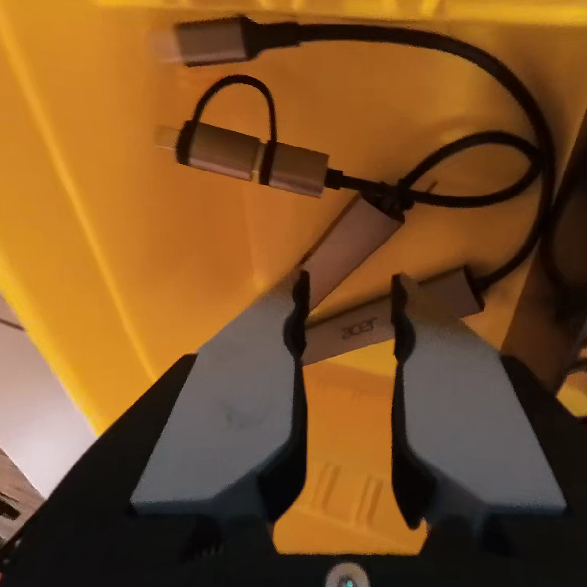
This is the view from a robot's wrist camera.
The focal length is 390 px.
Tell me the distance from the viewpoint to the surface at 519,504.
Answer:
I'd say 57 mm.
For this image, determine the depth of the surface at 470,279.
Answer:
Somewhere near 159 mm.
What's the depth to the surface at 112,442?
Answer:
It's roughly 77 mm from the lens.
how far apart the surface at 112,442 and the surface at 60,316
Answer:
About 67 mm, straight-line.
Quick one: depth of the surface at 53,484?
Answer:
Maybe 652 mm.
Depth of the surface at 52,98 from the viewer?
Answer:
Estimated at 112 mm.
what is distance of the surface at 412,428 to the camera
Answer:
Somewhere near 72 mm.
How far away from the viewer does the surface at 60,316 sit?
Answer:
That's 130 mm.
